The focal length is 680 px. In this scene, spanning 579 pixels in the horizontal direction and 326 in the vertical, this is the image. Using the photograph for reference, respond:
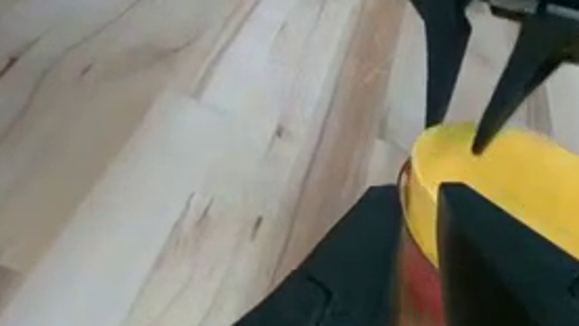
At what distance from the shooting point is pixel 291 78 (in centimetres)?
45.7

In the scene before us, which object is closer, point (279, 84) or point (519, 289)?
point (519, 289)

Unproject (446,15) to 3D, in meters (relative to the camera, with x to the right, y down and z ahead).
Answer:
(0.079, -0.074, 0.332)

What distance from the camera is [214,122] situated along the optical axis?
0.404m

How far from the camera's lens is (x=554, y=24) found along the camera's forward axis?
30.5 centimetres

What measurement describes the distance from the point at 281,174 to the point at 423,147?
0.302 ft

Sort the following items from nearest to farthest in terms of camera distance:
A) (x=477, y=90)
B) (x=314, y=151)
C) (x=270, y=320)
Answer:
(x=270, y=320)
(x=314, y=151)
(x=477, y=90)

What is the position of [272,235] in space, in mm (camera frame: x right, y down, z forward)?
(-8, 36, 353)

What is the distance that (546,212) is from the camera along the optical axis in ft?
1.118

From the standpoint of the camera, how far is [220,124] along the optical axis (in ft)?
1.325

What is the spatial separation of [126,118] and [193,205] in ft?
0.234

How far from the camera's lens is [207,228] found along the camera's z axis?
34.6 cm

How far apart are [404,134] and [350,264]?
0.377 meters

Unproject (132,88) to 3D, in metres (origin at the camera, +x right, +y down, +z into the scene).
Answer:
(-0.091, -0.044, 0.407)

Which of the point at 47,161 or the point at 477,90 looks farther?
the point at 477,90

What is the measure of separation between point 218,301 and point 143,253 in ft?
0.137

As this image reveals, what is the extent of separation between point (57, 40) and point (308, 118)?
0.521 feet

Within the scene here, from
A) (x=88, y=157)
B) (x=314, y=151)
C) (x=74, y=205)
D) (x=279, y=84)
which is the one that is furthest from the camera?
(x=279, y=84)

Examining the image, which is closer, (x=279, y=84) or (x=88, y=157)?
(x=88, y=157)

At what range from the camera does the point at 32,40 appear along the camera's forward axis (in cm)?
41.3

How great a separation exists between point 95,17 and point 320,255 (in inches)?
15.84

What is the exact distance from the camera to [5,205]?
0.324m

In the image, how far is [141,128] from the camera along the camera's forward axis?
0.383 m
